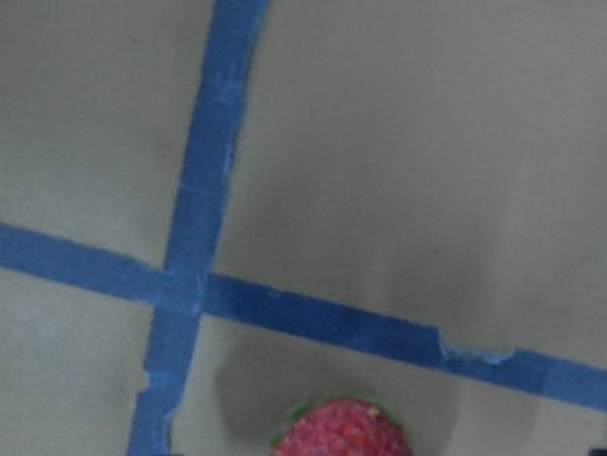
the point at column 595, row 177 z-depth (centimeters):
13.2
the point at column 163, row 134 z distance from camera (centimeters):
13.6
the point at column 66, row 228 camera range (centimeters):
14.4
the point at column 331, row 254 camera range (centimeters):
14.2
camera-to-point at column 61, row 257 distance (centimeters):
14.6
the point at column 554, row 158 z distance from camera (centimeters):
13.2
